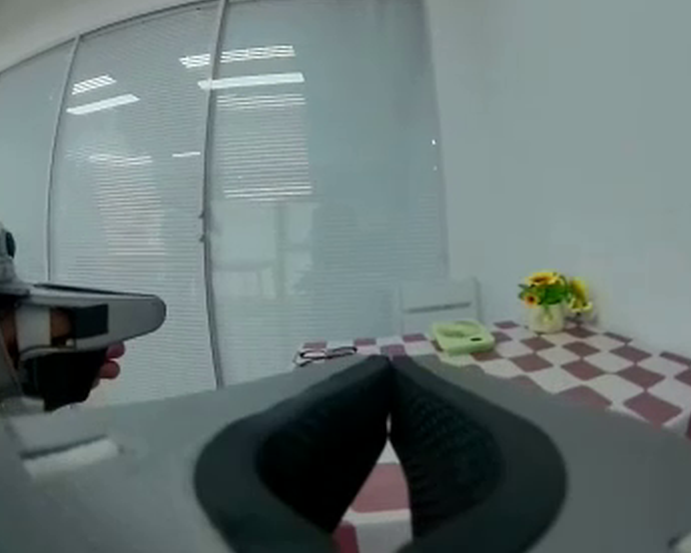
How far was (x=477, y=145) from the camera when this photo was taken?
1.183m

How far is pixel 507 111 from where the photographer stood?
96.9 cm

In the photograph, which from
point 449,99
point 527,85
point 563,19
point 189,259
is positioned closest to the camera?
point 563,19

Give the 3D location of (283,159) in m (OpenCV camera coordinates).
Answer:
(-0.285, -0.506, 1.266)

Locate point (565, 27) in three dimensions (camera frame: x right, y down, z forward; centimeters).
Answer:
(62.4, -69.4, 53.3)

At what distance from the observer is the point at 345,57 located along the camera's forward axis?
1180 millimetres

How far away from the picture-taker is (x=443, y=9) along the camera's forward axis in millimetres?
1086

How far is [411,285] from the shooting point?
1249mm

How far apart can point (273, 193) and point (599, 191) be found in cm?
120.6

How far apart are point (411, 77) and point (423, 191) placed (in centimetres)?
55.7

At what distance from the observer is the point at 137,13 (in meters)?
1.163

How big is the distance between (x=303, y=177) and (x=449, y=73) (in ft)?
2.785

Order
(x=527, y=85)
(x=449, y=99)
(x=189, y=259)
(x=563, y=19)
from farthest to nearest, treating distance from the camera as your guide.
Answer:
(x=189, y=259) > (x=449, y=99) > (x=527, y=85) > (x=563, y=19)

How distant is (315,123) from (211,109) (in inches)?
20.51

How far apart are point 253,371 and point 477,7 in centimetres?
208.3

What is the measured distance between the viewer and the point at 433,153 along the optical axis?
1.226 m

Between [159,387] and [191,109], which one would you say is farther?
[159,387]

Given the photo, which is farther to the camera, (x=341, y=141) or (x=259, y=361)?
(x=259, y=361)

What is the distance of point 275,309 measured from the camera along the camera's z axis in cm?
135.9

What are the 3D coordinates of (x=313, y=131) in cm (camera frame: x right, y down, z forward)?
(-15.6, -63.4, 124.0)

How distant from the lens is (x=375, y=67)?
117.9cm

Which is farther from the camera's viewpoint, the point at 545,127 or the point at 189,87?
the point at 189,87

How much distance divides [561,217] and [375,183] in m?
0.763
